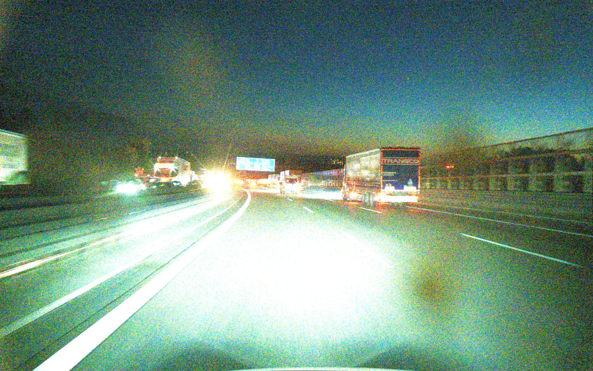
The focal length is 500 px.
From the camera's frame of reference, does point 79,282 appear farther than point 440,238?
No

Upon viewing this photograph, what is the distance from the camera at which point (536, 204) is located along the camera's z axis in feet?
85.3

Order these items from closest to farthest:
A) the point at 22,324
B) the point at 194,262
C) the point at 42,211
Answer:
the point at 22,324 < the point at 42,211 < the point at 194,262

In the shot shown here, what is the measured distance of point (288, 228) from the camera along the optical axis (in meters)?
16.9

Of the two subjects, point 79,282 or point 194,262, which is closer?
point 79,282

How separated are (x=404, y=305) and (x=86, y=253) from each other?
601 centimetres

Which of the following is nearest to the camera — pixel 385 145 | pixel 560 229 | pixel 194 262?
pixel 194 262

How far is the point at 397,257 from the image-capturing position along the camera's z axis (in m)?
10.4

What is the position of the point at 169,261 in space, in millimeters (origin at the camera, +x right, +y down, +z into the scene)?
(-2612, 1489, 9901)

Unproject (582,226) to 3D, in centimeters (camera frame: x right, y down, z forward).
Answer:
(1052, 158, 1870)

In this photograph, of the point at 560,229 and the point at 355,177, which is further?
the point at 355,177

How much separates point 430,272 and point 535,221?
14.7 metres

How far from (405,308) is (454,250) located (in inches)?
233

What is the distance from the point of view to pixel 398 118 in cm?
3079

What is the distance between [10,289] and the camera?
6.24 meters

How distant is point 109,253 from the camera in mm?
9562

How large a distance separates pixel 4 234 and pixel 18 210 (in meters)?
0.36

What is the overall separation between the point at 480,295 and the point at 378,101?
24532mm

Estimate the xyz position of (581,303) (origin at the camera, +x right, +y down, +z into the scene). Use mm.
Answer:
(3646, 1495, 6487)

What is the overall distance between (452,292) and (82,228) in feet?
18.8

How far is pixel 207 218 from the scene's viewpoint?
20099 millimetres

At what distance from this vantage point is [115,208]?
32.0 feet

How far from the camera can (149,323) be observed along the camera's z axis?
5455 millimetres
